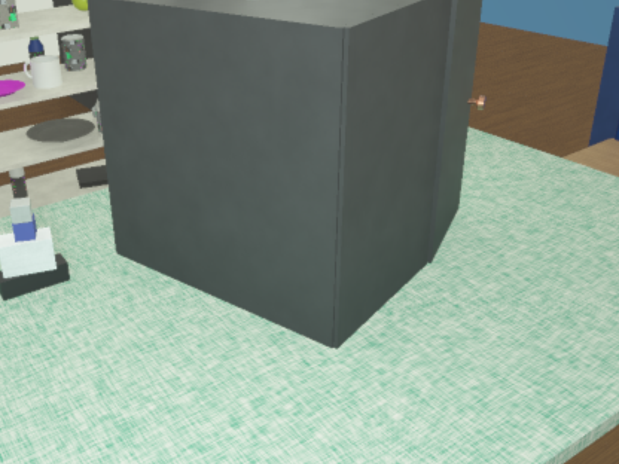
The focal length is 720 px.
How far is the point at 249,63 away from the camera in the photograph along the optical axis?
973 mm

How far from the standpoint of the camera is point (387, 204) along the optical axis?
1.111 meters

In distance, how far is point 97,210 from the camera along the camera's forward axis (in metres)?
1.486

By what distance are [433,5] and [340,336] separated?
50.5cm

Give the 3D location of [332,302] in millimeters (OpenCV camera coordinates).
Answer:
(32, 102, 1066)

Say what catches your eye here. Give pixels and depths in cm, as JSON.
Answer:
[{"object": "block", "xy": [26, 255], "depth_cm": 117.3}]

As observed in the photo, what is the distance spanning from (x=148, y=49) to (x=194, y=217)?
0.921 feet

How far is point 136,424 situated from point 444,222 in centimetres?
69.4

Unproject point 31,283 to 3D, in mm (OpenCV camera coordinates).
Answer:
(-479, 91, 1201)

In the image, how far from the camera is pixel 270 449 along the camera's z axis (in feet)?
3.022

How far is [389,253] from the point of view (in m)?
1.168

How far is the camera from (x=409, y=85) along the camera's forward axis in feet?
3.482

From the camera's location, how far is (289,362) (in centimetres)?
107.3

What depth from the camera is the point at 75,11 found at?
2.227 m

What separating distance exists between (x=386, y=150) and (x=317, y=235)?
0.159 metres
